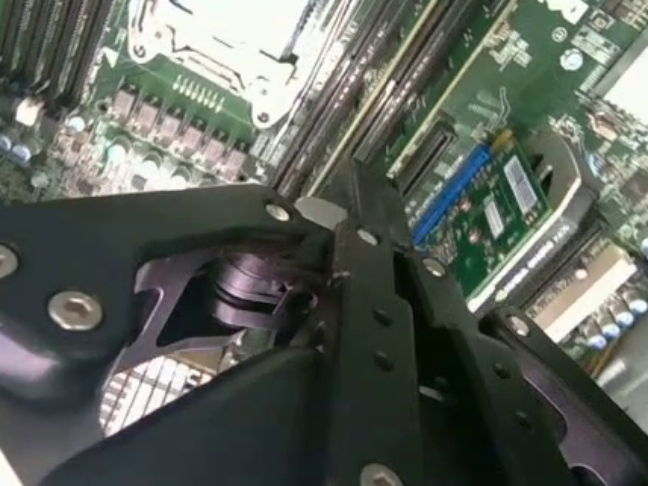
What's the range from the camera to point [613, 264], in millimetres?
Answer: about 265 millimetres
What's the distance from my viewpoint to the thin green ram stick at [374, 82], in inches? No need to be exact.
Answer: about 9 inches
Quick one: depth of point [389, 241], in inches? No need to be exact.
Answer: about 5 inches
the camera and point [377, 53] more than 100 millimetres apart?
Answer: yes
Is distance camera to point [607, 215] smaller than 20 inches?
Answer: yes
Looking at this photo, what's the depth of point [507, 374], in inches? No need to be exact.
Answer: about 4 inches
